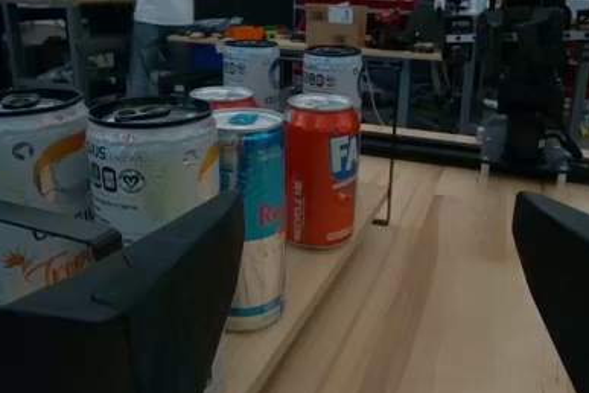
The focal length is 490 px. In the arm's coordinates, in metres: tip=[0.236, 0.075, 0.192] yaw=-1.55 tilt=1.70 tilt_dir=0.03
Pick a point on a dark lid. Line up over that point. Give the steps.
Dark lid: at (14, 102)
Where the gripper would land: below the image
Offset right in the image ≈ -0.162 m
Offset up in the image ≈ 0.116 m
Image right, in the arm's axes = (cos(yaw), sin(yaw)) = (cos(-1.55), sin(-1.55)) = (0.021, -1.000)
Image up, in the arm's axes = (-sin(yaw), cos(yaw)) = (1.000, 0.021)
Move = offset right × image right + offset up × image up = -0.162 × (0.021, -1.000) + 0.116 × (1.000, 0.021) = (0.113, 0.164) m
Target = tip + move = (0.236, 0.075) + (0.113, 0.164) = (0.349, 0.239) m
Length of the move = √(0.113² + 0.164²) = 0.199 m
Lined up before moving (within 0.02 m)? 0.199 ≥ 0.02, so no
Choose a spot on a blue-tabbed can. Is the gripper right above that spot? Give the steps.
Blue-tabbed can: at (251, 127)
Where the gripper would land: below the image
Offset right in the image ≈ -0.063 m
Offset up in the image ≈ 0.175 m
Image right, in the arm's axes = (cos(yaw), sin(yaw)) = (cos(-1.55), sin(-1.55)) = (0.021, -1.000)
Image up, in the arm's axes = (-sin(yaw), cos(yaw)) = (1.000, 0.021)
Move = offset right × image right + offset up × image up = -0.063 × (0.021, -1.000) + 0.175 × (1.000, 0.021) = (0.174, 0.067) m
Target = tip + move = (0.236, 0.075) + (0.174, 0.067) = (0.410, 0.142) m
Length of the move = √(0.174² + 0.067²) = 0.186 m
Lined up (within 0.02 m)? 0.186 ≥ 0.02, so no
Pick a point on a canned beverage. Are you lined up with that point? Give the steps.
Canned beverage: at (321, 119)
Where the gripper would land: below the image
Offset right in the image ≈ -0.027 m
Offset up in the image ≈ 0.272 m
Image right, in the arm's axes = (cos(yaw), sin(yaw)) = (cos(-1.55), sin(-1.55)) = (0.021, -1.000)
Image up, in the arm's axes = (-sin(yaw), cos(yaw)) = (1.000, 0.021)
Move = offset right × image right + offset up × image up = -0.027 × (0.021, -1.000) + 0.272 × (1.000, 0.021) = (0.271, 0.033) m
Target = tip + move = (0.236, 0.075) + (0.271, 0.033) = (0.507, 0.108) m
Length of the move = √(0.271² + 0.033²) = 0.273 m
Lined up (within 0.02 m)? 0.273 ≥ 0.02, so no
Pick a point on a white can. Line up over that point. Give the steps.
White can: at (251, 57)
Where the gripper would land: below the image
Offset right in the image ≈ -0.103 m
Offset up in the image ≈ 0.383 m
Image right, in the arm's axes = (cos(yaw), sin(yaw)) = (cos(-1.55), sin(-1.55)) = (0.021, -1.000)
Image up, in the arm's axes = (-sin(yaw), cos(yaw)) = (1.000, 0.021)
Move = offset right × image right + offset up × image up = -0.103 × (0.021, -1.000) + 0.383 × (1.000, 0.021) = (0.381, 0.111) m
Target = tip + move = (0.236, 0.075) + (0.381, 0.111) = (0.617, 0.186) m
Length of the move = √(0.381² + 0.111²) = 0.397 m
Lined up before moving (within 0.02 m)? 0.397 ≥ 0.02, so no
